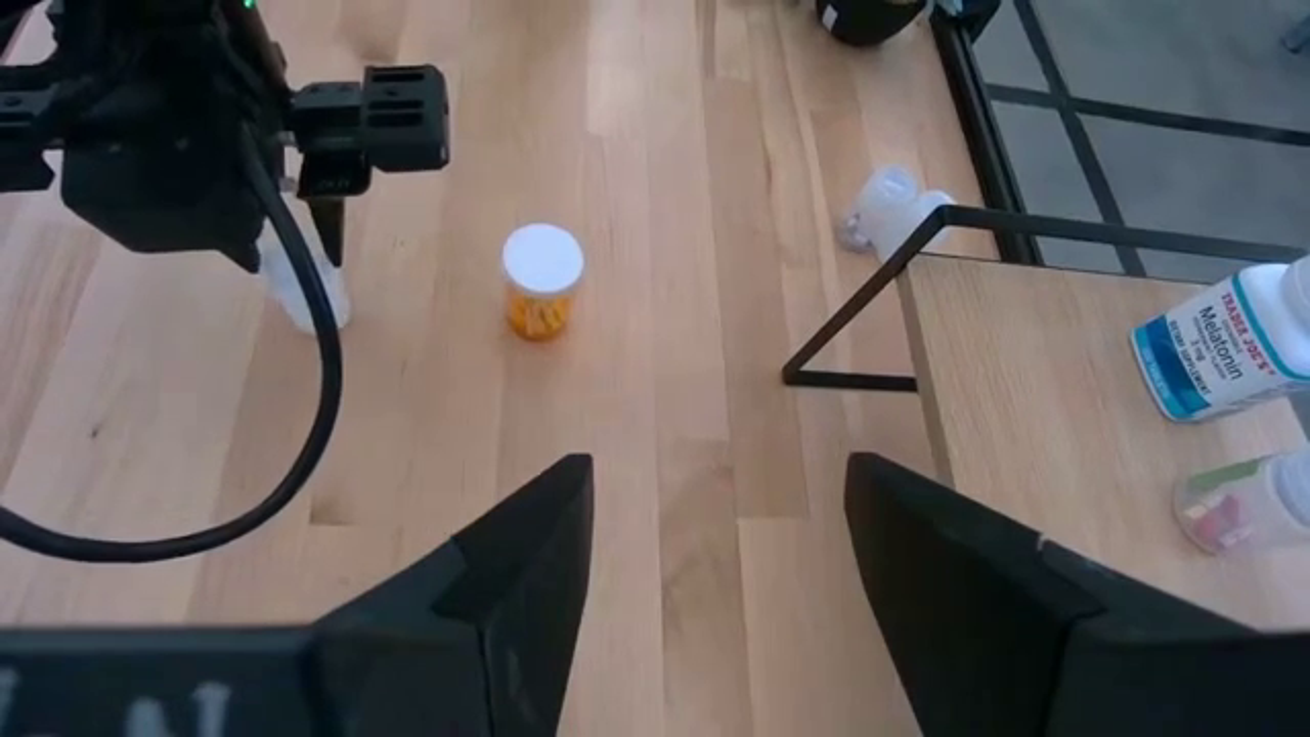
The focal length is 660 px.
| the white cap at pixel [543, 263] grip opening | 43 millimeters |
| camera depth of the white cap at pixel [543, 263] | 366 millimeters |
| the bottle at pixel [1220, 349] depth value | 277 millimeters |
